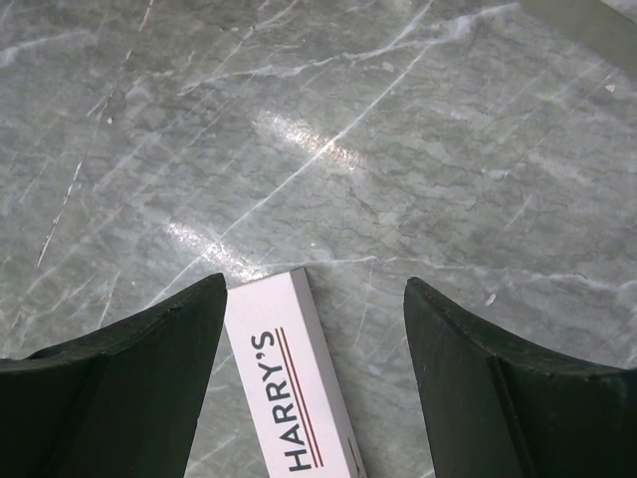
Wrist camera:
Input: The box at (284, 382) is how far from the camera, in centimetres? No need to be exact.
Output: 26 cm from the camera.
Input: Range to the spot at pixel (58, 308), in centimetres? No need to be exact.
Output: Its depth is about 34 cm.
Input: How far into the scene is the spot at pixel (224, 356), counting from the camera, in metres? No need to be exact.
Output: Its depth is about 0.31 m.
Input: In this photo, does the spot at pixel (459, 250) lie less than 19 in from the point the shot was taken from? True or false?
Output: True
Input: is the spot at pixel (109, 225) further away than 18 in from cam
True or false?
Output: False
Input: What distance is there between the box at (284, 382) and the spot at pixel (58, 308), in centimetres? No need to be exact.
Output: About 23 cm apart.
